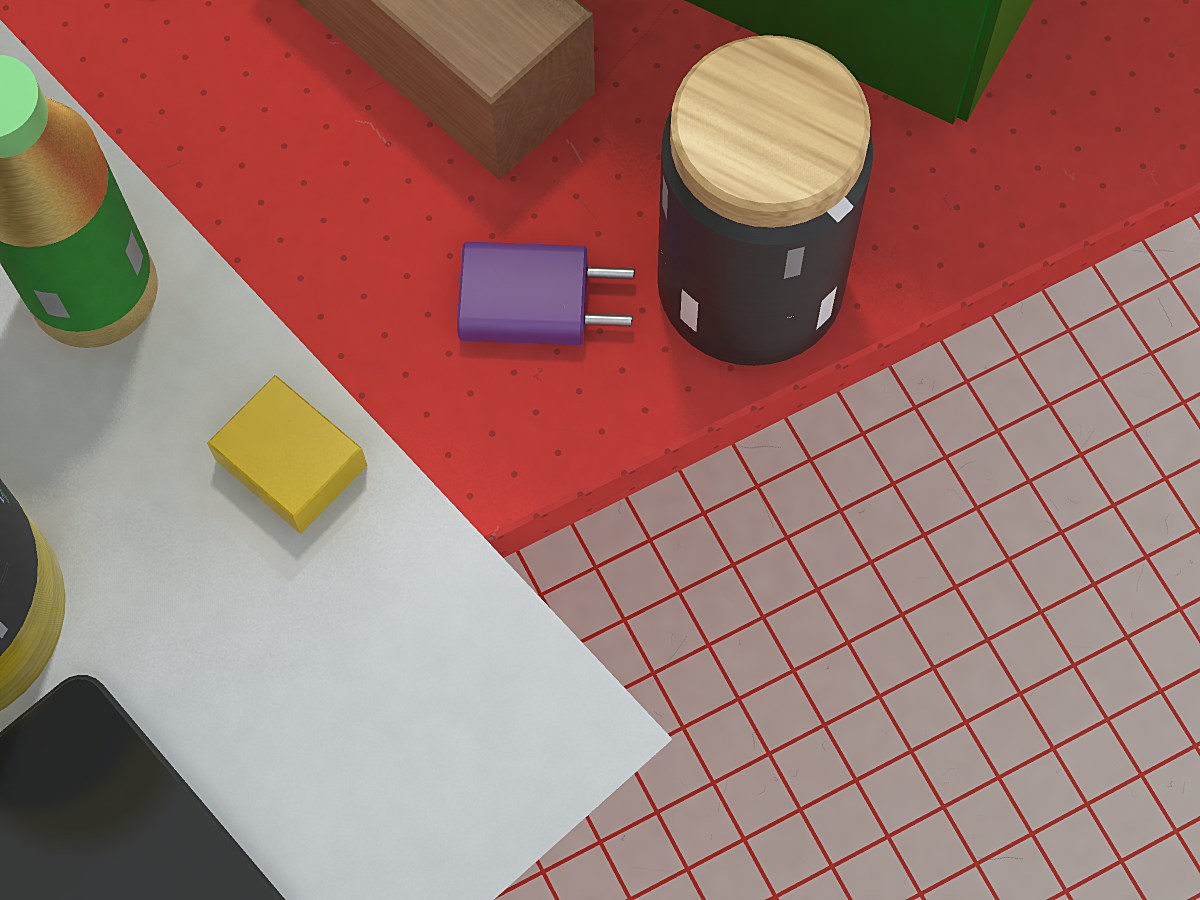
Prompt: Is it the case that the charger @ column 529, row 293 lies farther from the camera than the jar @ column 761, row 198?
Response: yes

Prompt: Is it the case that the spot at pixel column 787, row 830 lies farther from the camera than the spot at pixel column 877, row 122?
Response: yes

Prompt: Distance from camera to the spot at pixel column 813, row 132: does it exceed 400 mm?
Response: yes

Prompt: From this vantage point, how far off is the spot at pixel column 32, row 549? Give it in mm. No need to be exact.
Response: approx. 749 mm

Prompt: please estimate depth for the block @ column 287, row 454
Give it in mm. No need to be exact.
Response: approx. 789 mm

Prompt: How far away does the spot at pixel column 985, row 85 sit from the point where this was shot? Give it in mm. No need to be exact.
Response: approx. 855 mm

